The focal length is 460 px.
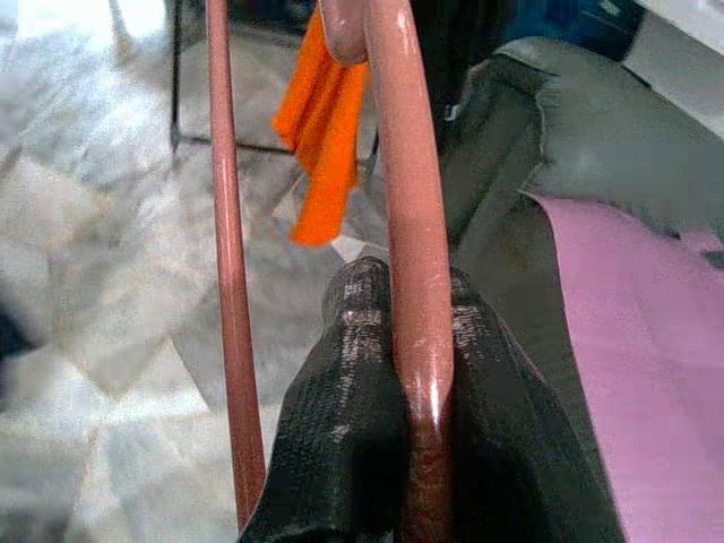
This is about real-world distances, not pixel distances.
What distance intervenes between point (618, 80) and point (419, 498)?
1.013 meters

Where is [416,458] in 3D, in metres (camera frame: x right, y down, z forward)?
(0.007, 0.025, 0.061)

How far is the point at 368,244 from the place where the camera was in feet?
3.828

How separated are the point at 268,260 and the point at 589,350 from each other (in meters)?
0.680

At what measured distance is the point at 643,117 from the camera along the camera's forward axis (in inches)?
31.18

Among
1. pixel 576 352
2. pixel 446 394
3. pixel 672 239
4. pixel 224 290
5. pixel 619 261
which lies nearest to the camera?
pixel 446 394

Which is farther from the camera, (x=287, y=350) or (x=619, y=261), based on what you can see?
(x=287, y=350)

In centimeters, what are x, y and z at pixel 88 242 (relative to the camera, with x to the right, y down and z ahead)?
(-55.2, -5.4, 92.8)

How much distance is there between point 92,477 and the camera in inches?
27.48

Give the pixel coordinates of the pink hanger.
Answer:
(415,227)

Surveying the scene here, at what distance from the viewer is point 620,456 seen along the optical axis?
1.686 feet

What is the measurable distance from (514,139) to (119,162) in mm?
895

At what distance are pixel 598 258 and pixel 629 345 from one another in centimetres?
13.6

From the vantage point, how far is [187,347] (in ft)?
2.811

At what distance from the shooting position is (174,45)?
1059mm

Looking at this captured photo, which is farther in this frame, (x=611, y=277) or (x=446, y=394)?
(x=611, y=277)

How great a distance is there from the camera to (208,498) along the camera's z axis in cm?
72.7

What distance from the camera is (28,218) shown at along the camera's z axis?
922 millimetres
